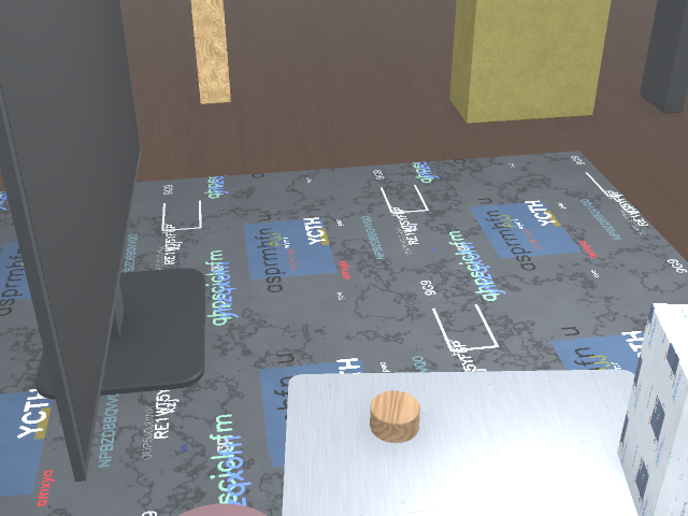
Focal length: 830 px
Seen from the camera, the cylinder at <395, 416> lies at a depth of 767 mm.
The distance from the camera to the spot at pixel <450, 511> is 704 mm.
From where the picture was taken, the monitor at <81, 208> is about 681 mm away.
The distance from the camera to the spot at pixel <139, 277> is 998 mm.
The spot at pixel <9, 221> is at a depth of 1139 mm.
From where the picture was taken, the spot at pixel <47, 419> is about 800 mm away.
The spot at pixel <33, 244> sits 521 mm from the camera.
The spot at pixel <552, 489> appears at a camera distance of 724 mm.
